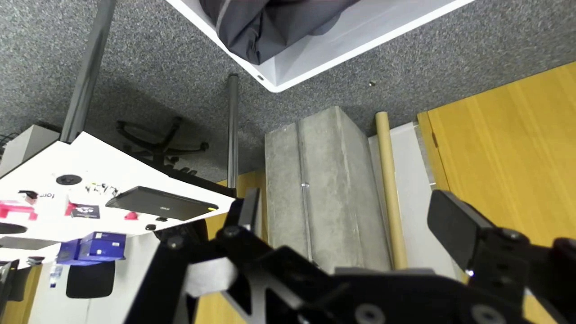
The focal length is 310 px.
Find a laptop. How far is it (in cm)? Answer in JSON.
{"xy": [162, 203], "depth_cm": 121.8}
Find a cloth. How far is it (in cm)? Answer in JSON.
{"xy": [279, 27], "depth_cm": 46.3}
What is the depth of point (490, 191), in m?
1.734
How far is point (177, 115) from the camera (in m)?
1.969
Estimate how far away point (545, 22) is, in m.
1.444
